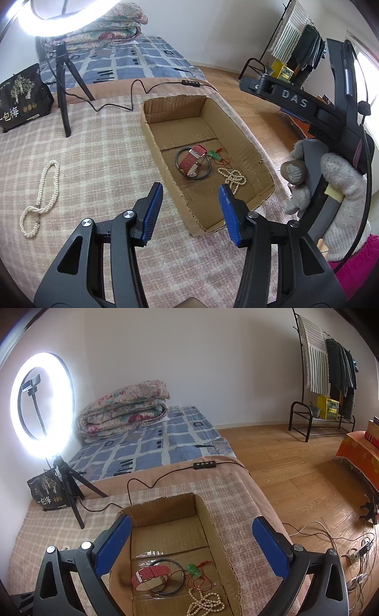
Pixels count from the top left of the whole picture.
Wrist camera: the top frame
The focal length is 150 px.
Q: Give me the range from the camera to the red-strap watch at (189, 160). [cm]
A: 21.9
Q: How far does the camera sit from the cardboard box at (239, 133) (cm)?
A: 29.2
Q: Compute the depth of point (114, 34) in camera coordinates. [cm]
A: 62.6
Q: How far back from the lens is point (265, 119) (cm)?
A: 121.8
Q: Which is closer: point (182, 30), point (118, 195)?
A: point (118, 195)
